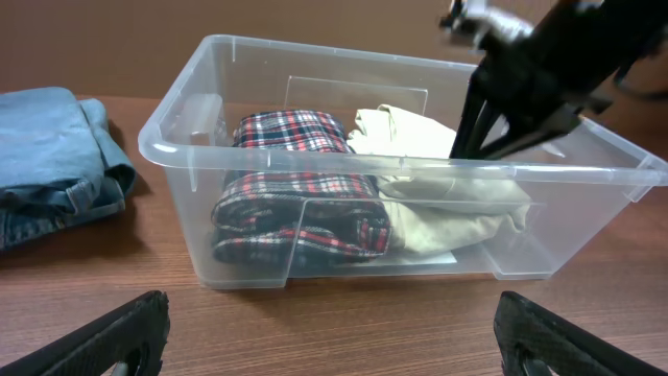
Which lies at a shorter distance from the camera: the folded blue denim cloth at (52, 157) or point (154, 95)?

The folded blue denim cloth at (52, 157).

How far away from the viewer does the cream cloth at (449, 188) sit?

232 mm.

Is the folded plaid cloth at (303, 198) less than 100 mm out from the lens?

Nope.

